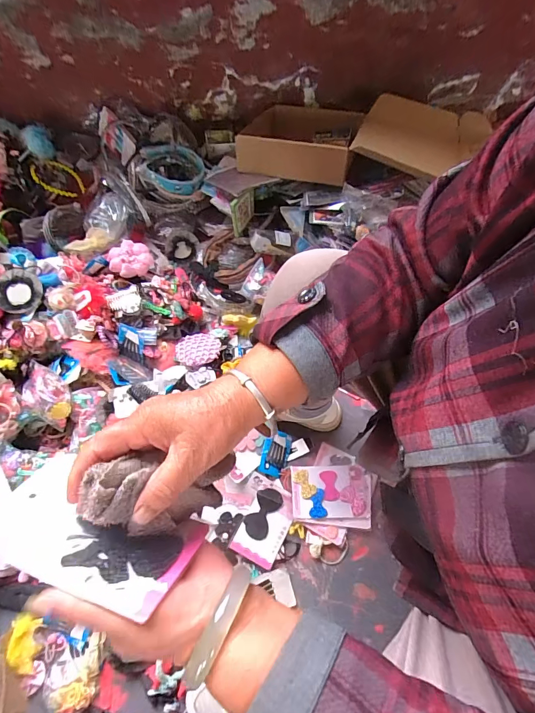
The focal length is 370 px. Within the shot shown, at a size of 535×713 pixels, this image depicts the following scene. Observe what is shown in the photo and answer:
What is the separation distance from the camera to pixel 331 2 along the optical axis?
3.036 feet

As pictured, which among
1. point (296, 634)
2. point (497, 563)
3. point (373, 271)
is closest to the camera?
point (497, 563)

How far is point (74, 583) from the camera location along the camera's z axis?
0.234 meters

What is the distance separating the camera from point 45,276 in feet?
2.725

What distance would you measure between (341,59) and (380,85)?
0.173m

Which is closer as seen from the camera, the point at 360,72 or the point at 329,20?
the point at 329,20

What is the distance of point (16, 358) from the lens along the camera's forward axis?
2.339 feet

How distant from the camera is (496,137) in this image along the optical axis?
0.234 m

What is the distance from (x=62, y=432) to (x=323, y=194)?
79.0 centimetres

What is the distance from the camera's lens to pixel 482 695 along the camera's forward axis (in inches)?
11.12

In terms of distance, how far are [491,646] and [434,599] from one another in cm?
13.6

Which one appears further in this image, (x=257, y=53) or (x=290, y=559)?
(x=257, y=53)

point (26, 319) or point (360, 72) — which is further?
point (360, 72)

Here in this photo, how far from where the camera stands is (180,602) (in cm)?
23.2

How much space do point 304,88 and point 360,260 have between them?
3.430 feet

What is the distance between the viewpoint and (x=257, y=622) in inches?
9.42

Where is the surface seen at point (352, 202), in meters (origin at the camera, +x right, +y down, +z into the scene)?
(0.190, -0.343, 0.826)

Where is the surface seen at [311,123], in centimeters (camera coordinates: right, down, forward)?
(12.7, -67.9, 107.9)

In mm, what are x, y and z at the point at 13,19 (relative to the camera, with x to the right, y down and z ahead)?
(-643, -854, 938)

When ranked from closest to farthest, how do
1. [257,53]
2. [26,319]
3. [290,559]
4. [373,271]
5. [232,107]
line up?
1. [373,271]
2. [290,559]
3. [26,319]
4. [257,53]
5. [232,107]

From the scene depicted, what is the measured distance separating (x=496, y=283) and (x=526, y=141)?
0.079 metres

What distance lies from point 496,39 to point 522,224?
1247 mm

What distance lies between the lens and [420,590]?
349mm
